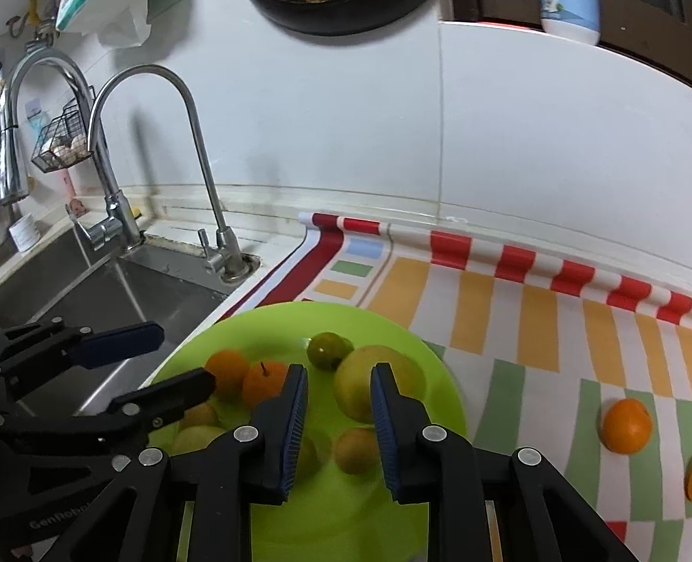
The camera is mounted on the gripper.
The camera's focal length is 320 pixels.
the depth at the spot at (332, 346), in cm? Somewhere near 21.8 cm.
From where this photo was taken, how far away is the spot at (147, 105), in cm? Roughly 39.9 cm from the viewpoint.
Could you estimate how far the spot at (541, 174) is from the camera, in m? 0.250 m.
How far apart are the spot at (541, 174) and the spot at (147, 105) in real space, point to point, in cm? About 56.5 cm.
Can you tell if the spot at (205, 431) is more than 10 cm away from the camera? yes
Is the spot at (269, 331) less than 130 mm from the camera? no
